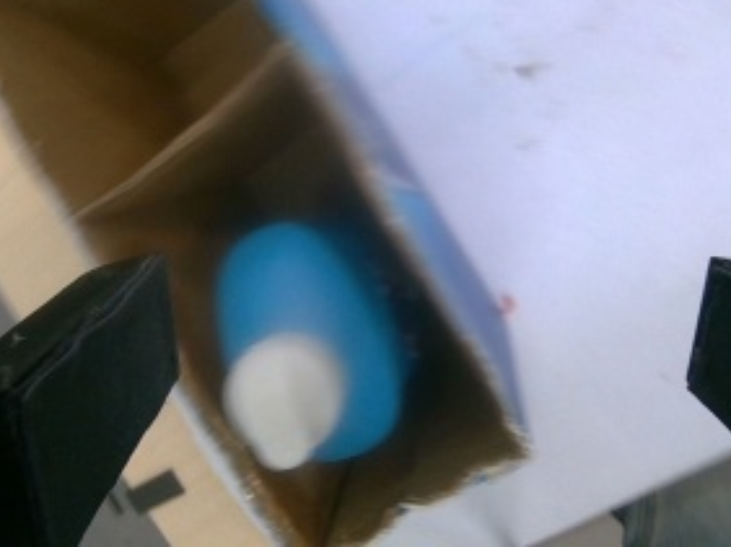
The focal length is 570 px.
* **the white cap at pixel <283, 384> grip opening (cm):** 3
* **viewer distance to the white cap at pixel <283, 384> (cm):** 15
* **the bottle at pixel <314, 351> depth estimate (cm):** 16
